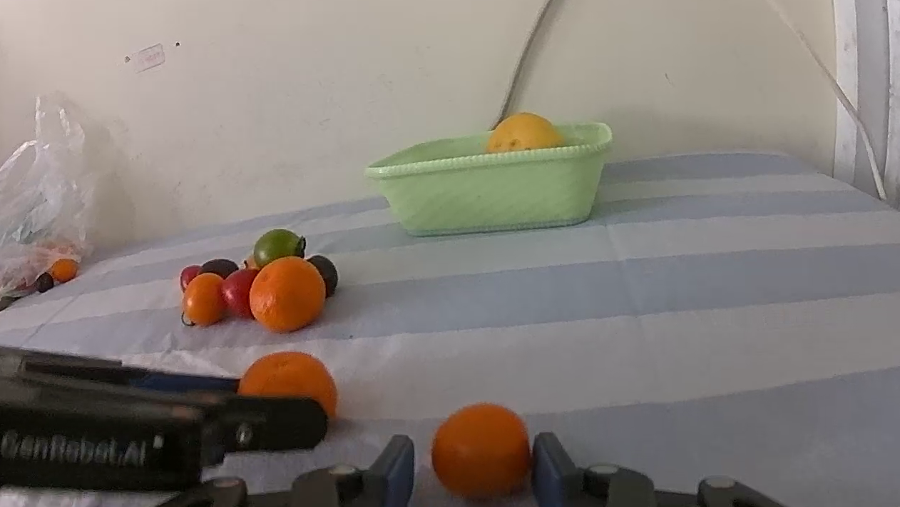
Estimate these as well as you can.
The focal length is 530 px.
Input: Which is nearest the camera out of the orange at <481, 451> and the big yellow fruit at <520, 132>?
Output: orange
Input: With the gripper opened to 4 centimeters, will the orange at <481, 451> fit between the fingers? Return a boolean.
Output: True
